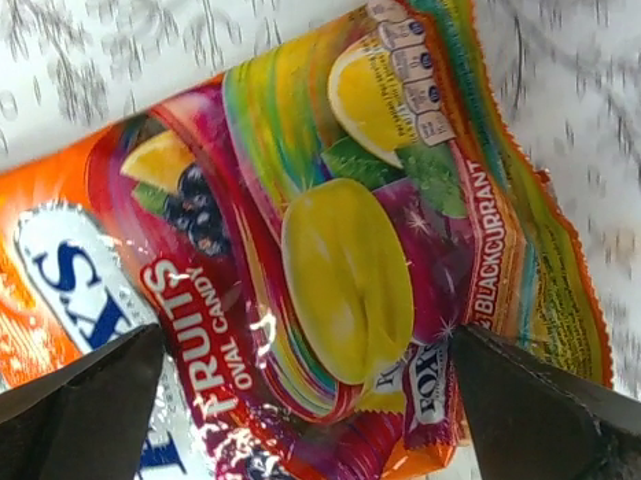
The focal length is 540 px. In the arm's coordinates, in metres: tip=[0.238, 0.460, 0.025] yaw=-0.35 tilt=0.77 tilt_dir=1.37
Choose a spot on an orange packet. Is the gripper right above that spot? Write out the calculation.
Orange packet: pixel (291, 277)
Spot straight below the gripper: (307, 336)
Error right in the picture ~ -0.002 m
Error up in the picture ~ 0.017 m
Picture right, in the arm's axes = (cos(yaw), sin(yaw)) = (cos(-0.35), sin(-0.35)) = (0.939, -0.343)
Picture up, in the arm's axes = (-sin(yaw), cos(yaw)) = (0.343, 0.939)
Move = error right * picture right + error up * picture up = -0.002 * (0.939, -0.343) + 0.017 * (0.343, 0.939) = (0.004, 0.017) m
New position = tip + move = (0.238, 0.460) + (0.004, 0.017) = (0.242, 0.477) m
Distance to move = sqrt(0.004**2 + 0.017**2) = 0.017 m
Lined up (within 0.02 m)? 0.017 < 0.02, so yes
